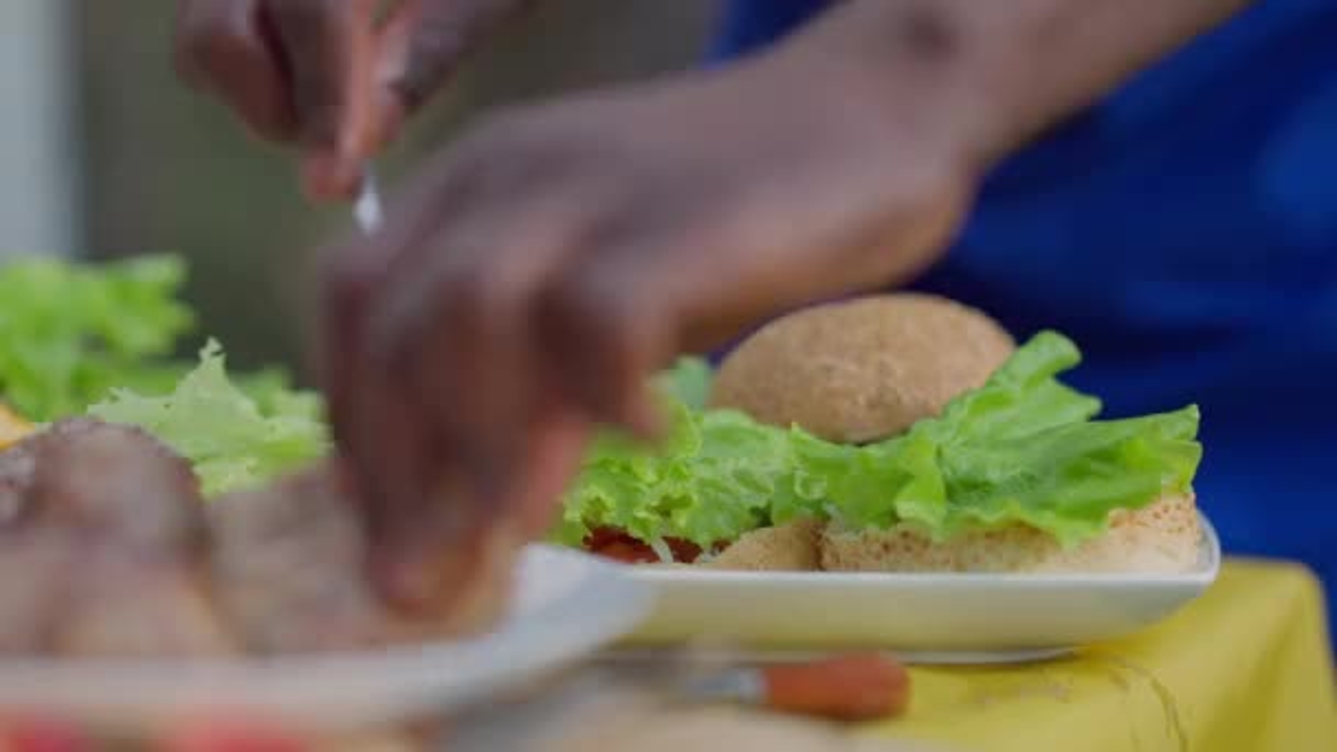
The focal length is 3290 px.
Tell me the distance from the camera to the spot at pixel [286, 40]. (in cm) Maybe 104.1 cm.
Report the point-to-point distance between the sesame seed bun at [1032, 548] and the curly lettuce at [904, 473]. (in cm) ~5.1 cm
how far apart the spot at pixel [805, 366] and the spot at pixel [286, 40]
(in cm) They're about 27.2 cm apart.
